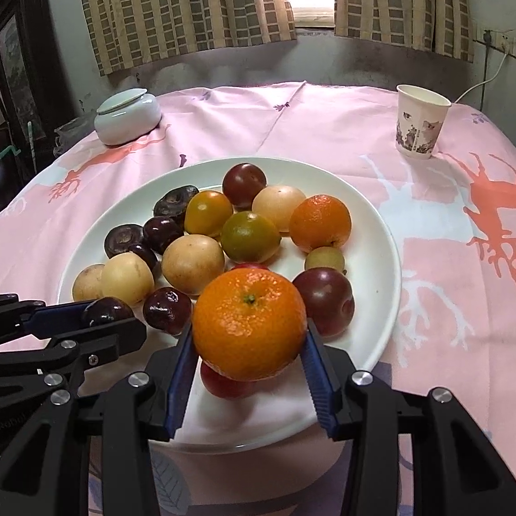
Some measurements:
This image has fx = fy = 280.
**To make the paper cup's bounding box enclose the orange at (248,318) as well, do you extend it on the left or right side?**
left

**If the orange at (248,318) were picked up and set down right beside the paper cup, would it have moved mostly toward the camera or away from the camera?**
away from the camera

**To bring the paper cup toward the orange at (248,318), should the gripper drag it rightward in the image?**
no

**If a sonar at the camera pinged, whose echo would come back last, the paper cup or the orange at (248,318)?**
the paper cup

